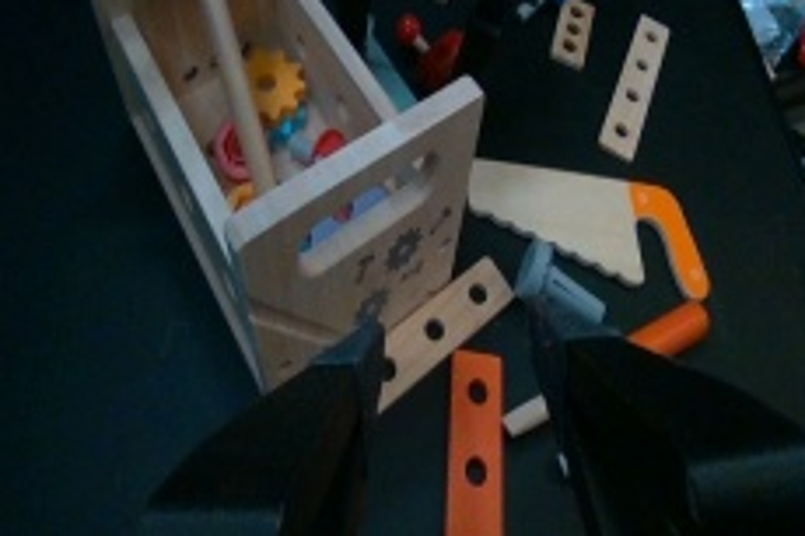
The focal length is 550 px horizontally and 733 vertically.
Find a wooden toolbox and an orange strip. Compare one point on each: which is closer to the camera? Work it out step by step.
Wooden toolbox: pixel (295, 268), depth: about 22.7 cm
Orange strip: pixel (474, 527), depth: about 28.8 cm
Depths: 22.7 < 28.8
Answer: wooden toolbox
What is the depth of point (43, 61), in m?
0.38
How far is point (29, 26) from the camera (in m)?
0.40
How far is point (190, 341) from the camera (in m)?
0.31
